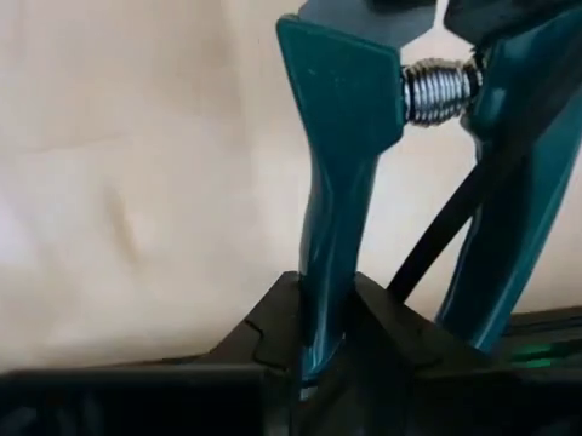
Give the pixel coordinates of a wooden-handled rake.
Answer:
This photo doesn't show any wooden-handled rake.
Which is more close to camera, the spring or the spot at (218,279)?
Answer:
the spring
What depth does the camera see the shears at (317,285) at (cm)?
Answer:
8.8 cm
